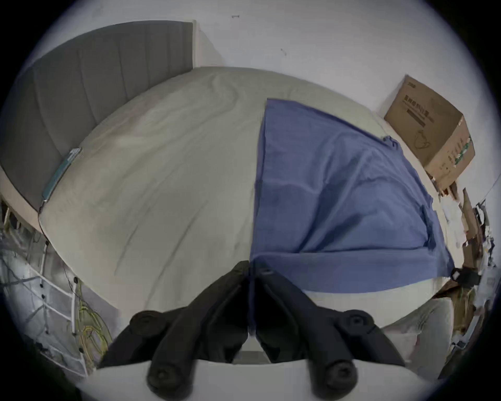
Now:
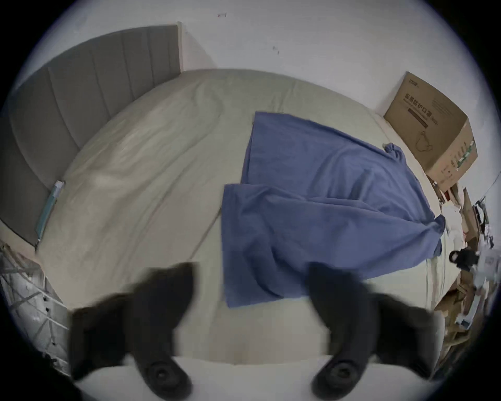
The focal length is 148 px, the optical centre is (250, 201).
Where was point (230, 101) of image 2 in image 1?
[244, 90]
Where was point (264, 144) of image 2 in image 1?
[276, 120]
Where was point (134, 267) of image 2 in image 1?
[152, 206]
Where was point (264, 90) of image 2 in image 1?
[273, 84]
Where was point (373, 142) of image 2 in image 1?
[371, 131]
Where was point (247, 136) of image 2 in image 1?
[262, 114]
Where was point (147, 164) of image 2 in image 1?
[172, 128]
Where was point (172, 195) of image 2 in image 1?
[197, 149]
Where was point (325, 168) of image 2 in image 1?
[328, 143]
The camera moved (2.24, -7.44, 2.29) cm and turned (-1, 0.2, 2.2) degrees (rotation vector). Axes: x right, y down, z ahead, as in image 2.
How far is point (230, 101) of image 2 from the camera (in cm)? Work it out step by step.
Same point in image 1: (244, 90)
Lens distortion: too large to triangulate
Depth by eye ~ 35.4 cm
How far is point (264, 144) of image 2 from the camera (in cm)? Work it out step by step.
Same point in image 1: (276, 120)
Lens distortion: too large to triangulate
Depth by eye ~ 26.1 cm
